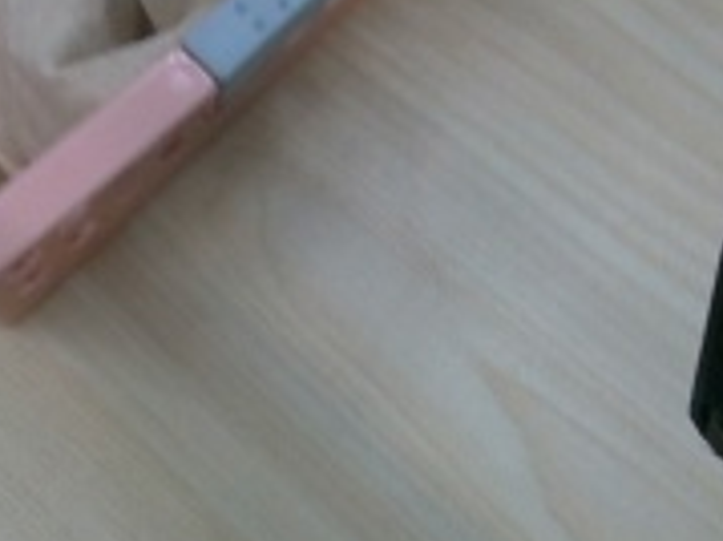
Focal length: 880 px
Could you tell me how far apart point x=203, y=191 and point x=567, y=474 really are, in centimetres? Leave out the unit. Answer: 11.1
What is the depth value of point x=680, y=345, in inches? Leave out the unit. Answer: 9.4
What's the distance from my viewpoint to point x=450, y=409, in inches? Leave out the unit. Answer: 8.8
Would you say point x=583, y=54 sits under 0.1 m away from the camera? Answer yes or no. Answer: no
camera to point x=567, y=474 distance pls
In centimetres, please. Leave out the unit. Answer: 22.4
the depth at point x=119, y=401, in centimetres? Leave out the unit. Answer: 20.8
